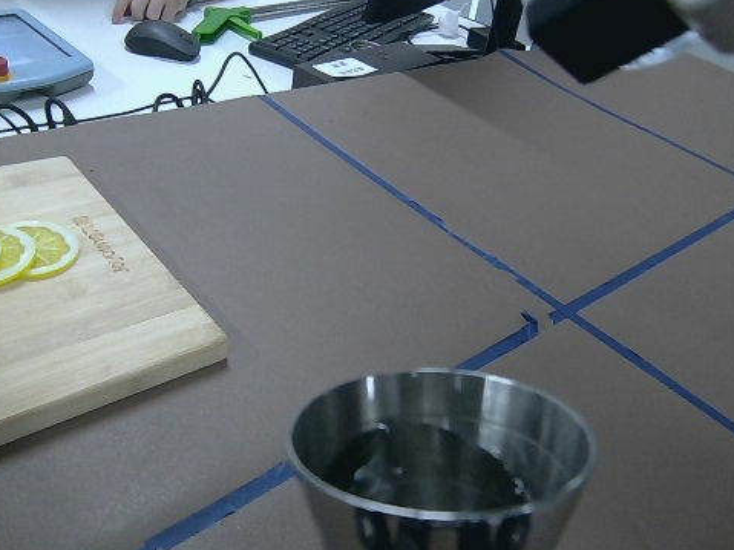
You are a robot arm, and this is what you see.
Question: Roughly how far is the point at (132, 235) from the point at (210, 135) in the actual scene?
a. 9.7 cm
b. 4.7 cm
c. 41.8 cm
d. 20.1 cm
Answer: d

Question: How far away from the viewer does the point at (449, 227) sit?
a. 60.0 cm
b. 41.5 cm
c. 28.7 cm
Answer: a

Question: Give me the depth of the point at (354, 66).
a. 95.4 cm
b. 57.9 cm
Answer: a

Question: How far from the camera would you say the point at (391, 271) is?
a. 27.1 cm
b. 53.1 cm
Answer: b

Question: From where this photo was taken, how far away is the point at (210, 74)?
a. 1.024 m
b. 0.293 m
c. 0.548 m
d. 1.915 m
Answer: a

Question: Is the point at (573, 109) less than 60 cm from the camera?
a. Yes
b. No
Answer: b

